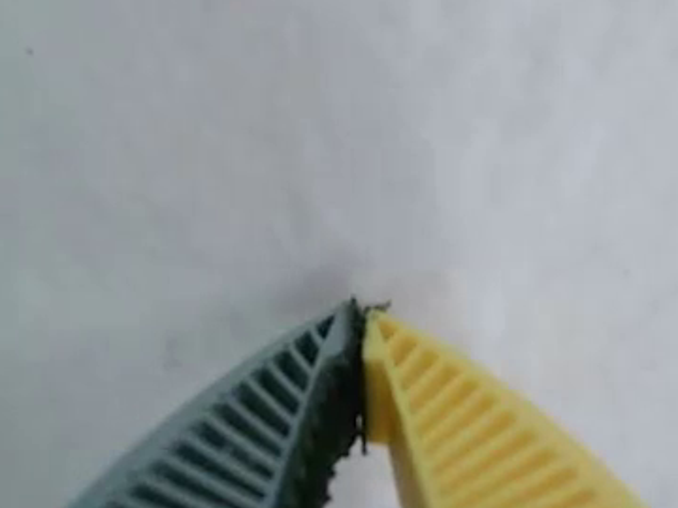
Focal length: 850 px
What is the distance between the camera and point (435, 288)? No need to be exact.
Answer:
13 centimetres.
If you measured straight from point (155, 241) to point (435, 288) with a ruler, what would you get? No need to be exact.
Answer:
4 centimetres.
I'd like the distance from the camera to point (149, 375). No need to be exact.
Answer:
14 centimetres.
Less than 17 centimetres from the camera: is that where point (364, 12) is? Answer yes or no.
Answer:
Yes.
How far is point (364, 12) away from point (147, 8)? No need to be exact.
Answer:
3 centimetres.
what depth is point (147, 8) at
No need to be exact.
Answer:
12 centimetres.
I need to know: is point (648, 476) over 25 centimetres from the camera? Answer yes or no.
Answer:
No.
